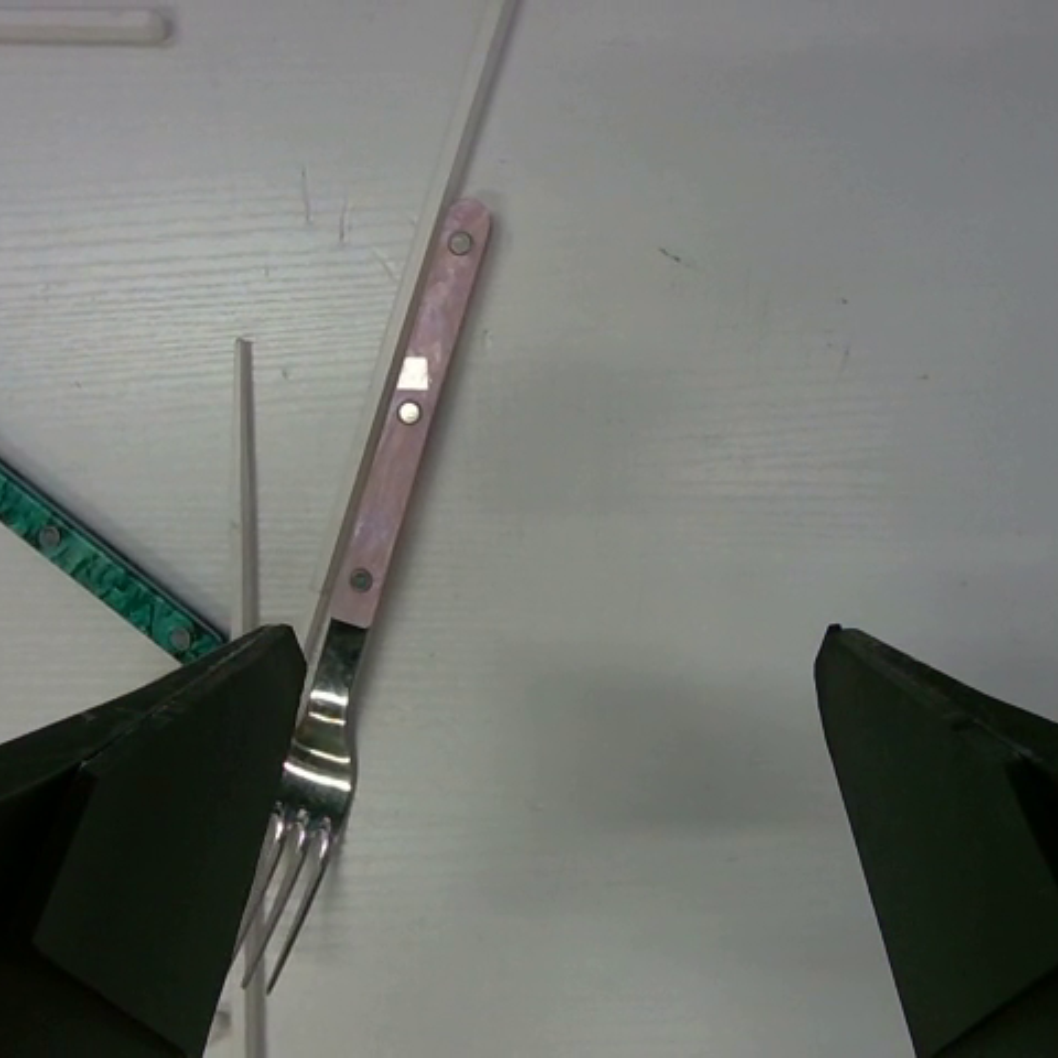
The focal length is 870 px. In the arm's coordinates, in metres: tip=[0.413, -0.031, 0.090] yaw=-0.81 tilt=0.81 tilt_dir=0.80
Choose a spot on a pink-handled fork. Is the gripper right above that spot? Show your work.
Pink-handled fork: at (395, 452)
Going straight down, the gripper lands at: (571, 587)
Gap right in the image ≈ -0.047 m
Gap up in the image ≈ 0.036 m
Image right, in the arm's axes = (cos(yaw), sin(yaw)) = (cos(-0.81), sin(-0.81)) = (0.689, -0.724)
Image up, in the arm's axes = (-sin(yaw), cos(yaw)) = (0.724, 0.689)
Move = gap right · image right + gap up · image up = -0.047 · (0.689, -0.724) + 0.036 · (0.724, 0.689) = (-0.006, 0.059) m
Goal = tip + move = (0.413, -0.031) + (-0.006, 0.059) = (0.407, 0.028) m
Distance to move = √((-0.006)² + 0.059²) = 0.059 m
Lined up (within 0.02 m)? 0.059 ≥ 0.02, so no
